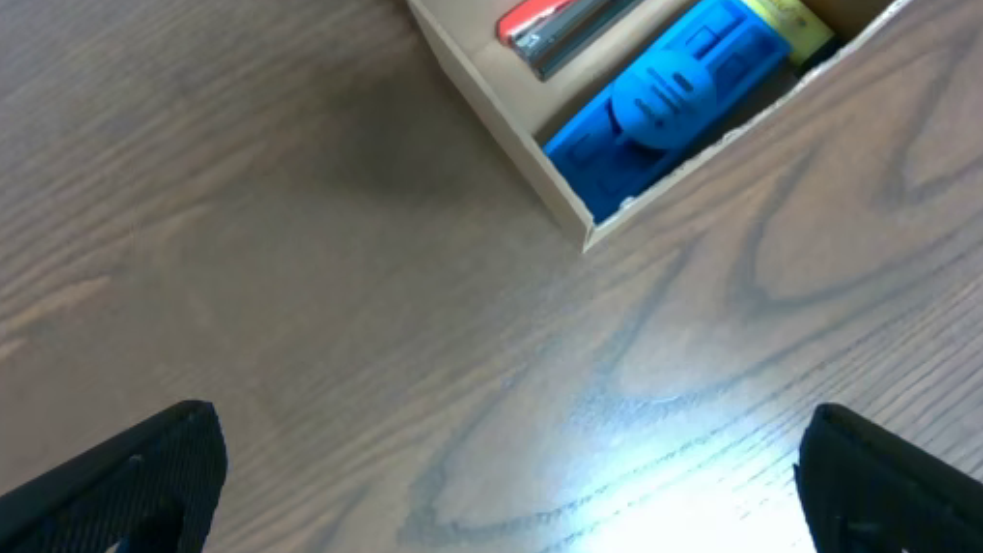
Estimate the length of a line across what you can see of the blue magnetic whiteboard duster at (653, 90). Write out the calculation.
True size ≈ 5.0 cm
Opposite edges: (630, 66), (696, 137)
Size in pixels = √((696 − 630)² + (137 − 66)²) = 97 px
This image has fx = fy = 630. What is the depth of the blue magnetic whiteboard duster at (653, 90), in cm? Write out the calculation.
Distance = focal length × true size ÷ size in pixels = 630 × 5.0 ÷ 97 = 32.5 cm
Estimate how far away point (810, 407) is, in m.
0.32
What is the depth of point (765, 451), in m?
0.32
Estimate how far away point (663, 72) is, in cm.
32.3
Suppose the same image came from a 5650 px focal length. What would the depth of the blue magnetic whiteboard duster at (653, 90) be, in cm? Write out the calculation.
Distance = focal length × true size ÷ size in pixels = 5650 × 5.0 ÷ 97 = 291.2 cm
